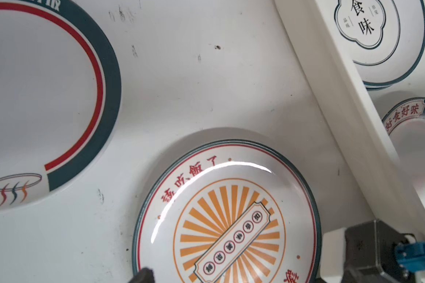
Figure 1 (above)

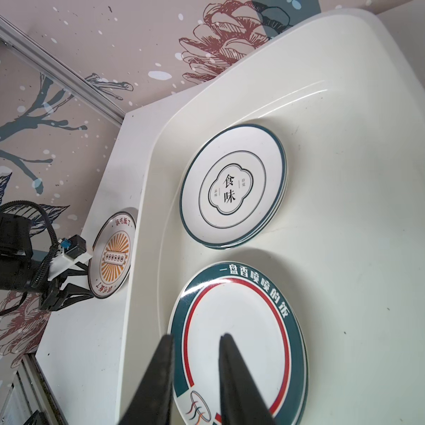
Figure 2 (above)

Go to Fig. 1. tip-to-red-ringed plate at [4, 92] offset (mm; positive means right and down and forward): -203, -27, +144
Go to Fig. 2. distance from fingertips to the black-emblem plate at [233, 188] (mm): 274
